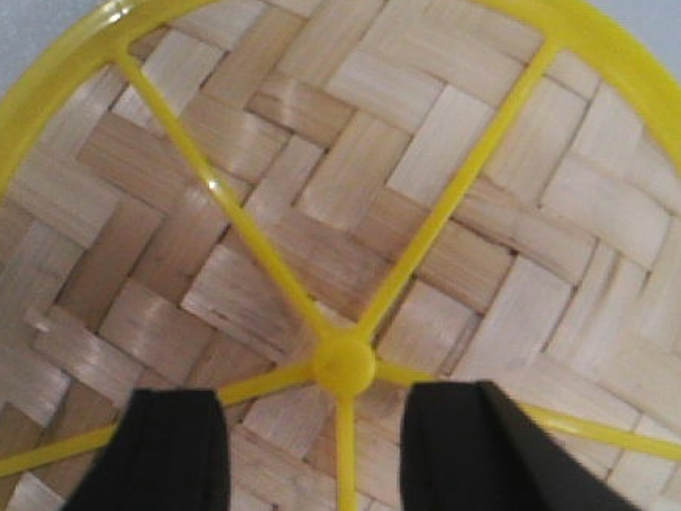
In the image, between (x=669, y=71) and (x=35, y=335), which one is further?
(x=669, y=71)

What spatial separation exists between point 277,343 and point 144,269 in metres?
0.037

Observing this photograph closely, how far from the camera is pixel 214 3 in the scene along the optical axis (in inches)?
7.68

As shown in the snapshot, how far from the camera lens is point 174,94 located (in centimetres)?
18.9

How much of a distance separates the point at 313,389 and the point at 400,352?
0.022 metres

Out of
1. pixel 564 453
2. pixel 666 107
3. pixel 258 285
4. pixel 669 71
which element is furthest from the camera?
pixel 669 71

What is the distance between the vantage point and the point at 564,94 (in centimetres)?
19.4

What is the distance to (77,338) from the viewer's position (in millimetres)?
183

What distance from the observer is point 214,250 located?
0.180 meters

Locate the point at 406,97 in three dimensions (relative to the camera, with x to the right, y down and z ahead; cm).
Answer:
(1.6, -3.9, 18.9)

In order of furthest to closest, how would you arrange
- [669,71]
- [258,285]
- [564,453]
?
1. [669,71]
2. [258,285]
3. [564,453]

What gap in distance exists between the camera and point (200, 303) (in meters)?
0.179

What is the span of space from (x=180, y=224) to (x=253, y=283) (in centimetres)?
2.3

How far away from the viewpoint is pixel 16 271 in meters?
0.189

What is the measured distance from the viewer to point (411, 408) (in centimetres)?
11.3

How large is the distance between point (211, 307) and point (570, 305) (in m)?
0.085

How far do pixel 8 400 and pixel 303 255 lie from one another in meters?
0.081

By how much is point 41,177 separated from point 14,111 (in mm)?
20

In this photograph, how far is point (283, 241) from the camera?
18.0 cm

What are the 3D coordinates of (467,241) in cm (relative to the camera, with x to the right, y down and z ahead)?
(3.0, -0.3, 18.2)

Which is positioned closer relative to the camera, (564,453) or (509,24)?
(564,453)

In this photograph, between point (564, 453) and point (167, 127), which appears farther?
point (167, 127)

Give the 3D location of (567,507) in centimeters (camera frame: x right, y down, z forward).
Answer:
(2.3, 2.6, 8.1)
